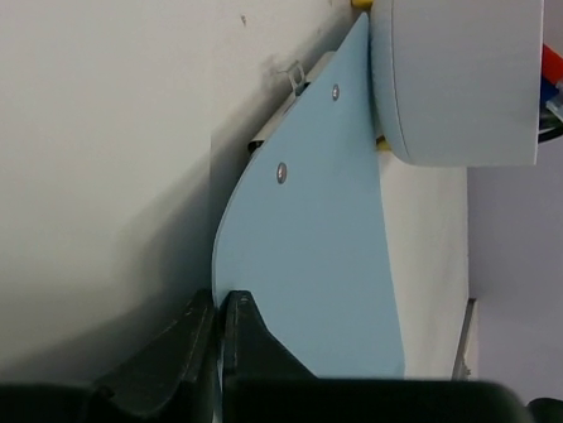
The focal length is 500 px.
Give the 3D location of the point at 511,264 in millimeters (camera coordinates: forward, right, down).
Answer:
(961, 434, 102)

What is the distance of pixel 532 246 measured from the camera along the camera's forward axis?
93.6cm

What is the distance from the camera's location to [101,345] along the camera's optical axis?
0.111m

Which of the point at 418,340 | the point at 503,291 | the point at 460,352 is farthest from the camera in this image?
the point at 503,291

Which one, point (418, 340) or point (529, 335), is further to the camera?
point (529, 335)

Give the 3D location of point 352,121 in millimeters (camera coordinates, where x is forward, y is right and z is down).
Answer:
(266, 37, -47)

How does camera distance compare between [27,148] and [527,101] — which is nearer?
[27,148]

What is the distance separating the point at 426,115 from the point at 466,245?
0.693 m

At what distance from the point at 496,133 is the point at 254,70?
154 millimetres

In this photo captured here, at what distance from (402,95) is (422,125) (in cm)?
2.1

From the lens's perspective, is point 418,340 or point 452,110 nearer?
point 452,110

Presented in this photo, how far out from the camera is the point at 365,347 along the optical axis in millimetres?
307

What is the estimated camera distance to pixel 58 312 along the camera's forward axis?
0.098m

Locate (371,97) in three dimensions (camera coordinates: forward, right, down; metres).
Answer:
(0.302, 0.053, -0.067)

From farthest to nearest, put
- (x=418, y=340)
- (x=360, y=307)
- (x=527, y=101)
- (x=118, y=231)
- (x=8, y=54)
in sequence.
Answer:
(x=418, y=340) → (x=360, y=307) → (x=527, y=101) → (x=118, y=231) → (x=8, y=54)

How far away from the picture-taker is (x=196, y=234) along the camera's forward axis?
0.483ft

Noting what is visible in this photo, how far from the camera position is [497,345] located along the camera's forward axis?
3.389 ft

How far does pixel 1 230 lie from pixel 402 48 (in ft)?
0.780

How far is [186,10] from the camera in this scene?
0.466ft

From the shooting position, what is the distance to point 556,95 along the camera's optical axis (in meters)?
0.253

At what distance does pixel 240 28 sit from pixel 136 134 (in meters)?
0.071

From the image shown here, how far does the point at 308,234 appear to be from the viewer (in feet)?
0.695

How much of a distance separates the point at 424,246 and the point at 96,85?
0.462 metres
